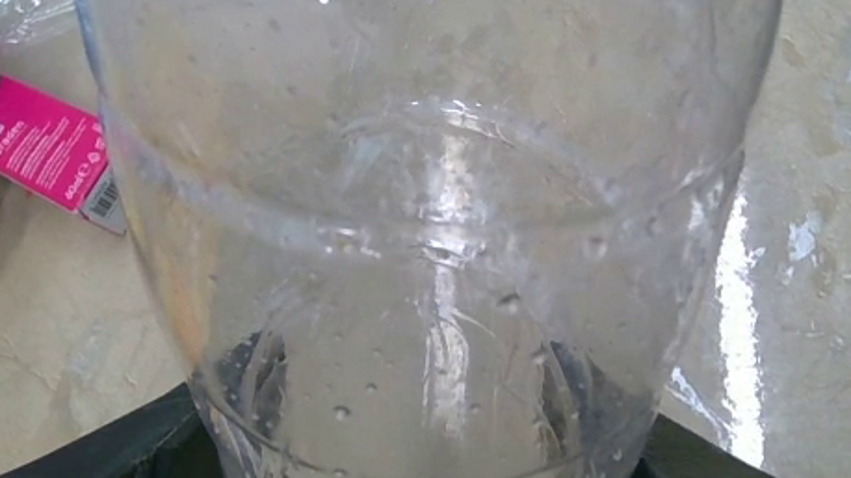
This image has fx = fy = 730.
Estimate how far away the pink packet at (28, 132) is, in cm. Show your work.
Real size ≈ 3.5 cm
Endpoints: (7, 175), (48, 95)
Size in pixels = √((48 - 7)² + (175 - 95)²) = 90 px
Depth = focal length · real size / size in pixels = 730 · 3.5 / 90 = 28.4 cm
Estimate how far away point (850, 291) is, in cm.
25.4
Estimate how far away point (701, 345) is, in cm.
25.5
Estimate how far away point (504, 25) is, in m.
0.30
